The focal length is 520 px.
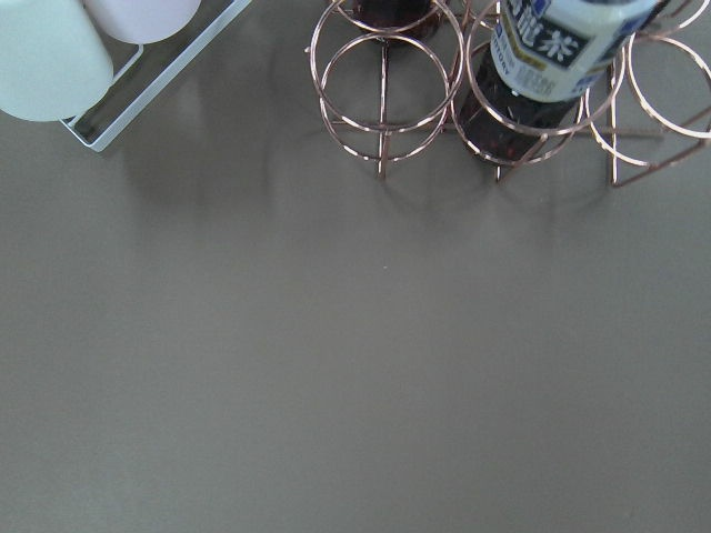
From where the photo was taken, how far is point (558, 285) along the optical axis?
1.309ft

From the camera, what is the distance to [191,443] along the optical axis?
39.9 cm

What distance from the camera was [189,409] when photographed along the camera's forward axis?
40.1 centimetres

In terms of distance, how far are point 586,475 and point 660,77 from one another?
0.316 meters

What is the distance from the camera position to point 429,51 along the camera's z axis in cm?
40.2

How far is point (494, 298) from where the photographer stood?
15.74 inches

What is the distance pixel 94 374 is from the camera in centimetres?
40.4

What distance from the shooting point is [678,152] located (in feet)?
1.320

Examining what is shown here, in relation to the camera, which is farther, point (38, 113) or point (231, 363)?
point (231, 363)

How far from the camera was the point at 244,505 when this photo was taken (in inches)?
15.56

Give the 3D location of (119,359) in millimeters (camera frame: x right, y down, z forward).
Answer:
(-185, 70, 404)

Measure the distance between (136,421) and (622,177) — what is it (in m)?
0.424

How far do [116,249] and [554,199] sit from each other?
347mm

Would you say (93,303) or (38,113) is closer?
(38,113)

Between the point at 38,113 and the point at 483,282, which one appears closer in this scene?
the point at 38,113

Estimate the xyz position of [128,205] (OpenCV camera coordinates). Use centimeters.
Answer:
(-18.1, -5.1, 41.1)

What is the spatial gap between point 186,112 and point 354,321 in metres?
0.215

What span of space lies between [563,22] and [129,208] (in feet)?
1.093

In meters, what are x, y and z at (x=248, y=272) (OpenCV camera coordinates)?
(-0.085, 0.002, 0.406)

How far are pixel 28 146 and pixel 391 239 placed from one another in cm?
30.3

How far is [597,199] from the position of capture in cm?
40.2
